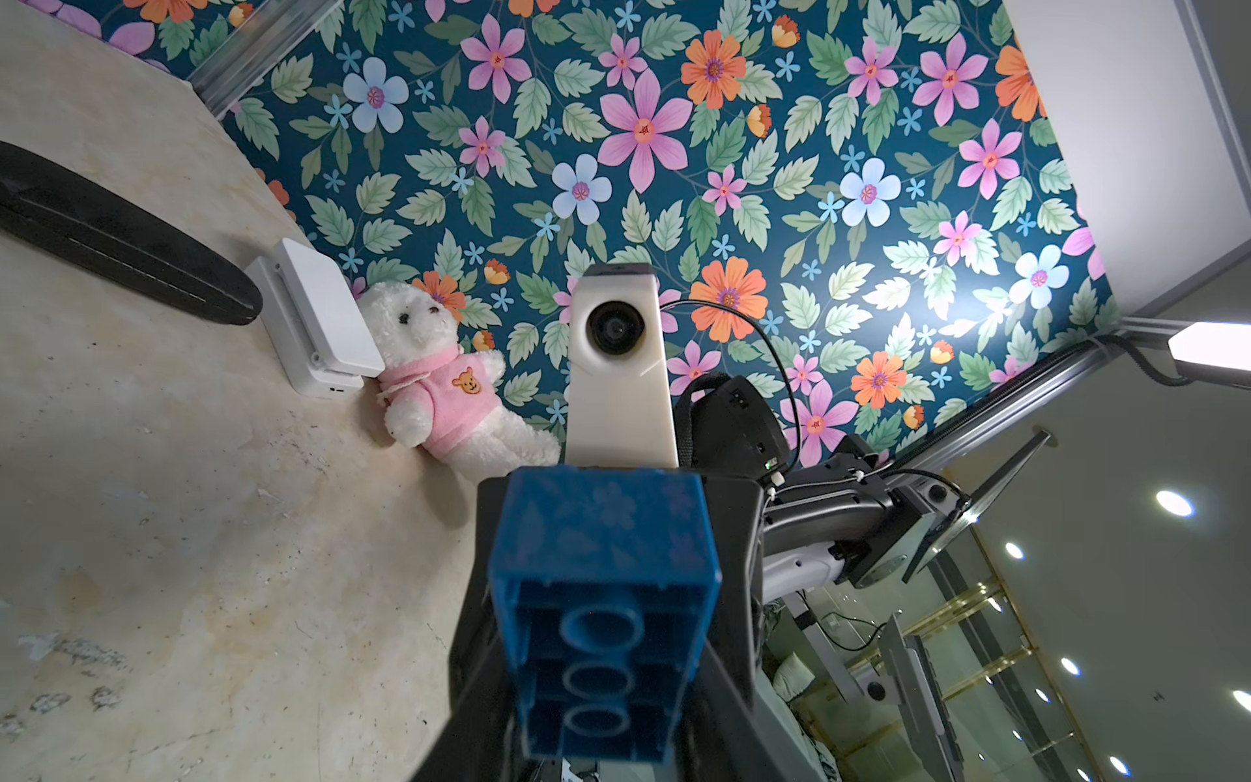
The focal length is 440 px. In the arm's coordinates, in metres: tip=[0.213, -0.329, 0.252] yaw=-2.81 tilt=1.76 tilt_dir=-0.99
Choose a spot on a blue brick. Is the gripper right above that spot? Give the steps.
Blue brick: pixel (571, 633)
Spot straight below the gripper: below the picture
Error right in the picture ~ -0.021 m
Error up in the picture ~ -0.029 m (measured parallel to the ground, though from here the point appears above the landing spot)
Picture right, in the arm's axes = (cos(yaw), sin(yaw)) = (cos(-2.81), sin(-2.81)) = (-0.946, -0.326)
Picture up, in the arm's axes = (-sin(yaw), cos(yaw)) = (0.326, -0.946)
Move = error right * picture right + error up * picture up = -0.021 * (-0.946, -0.326) + (-0.029) * (0.326, -0.946) = (0.010, 0.034) m
New position = tip + move = (0.213, -0.329) + (0.010, 0.034) = (0.223, -0.295) m
Length of the move = sqrt(0.010**2 + 0.034**2) = 0.035 m
Lined up (within 0.02 m)? 0.035 >= 0.02, so no
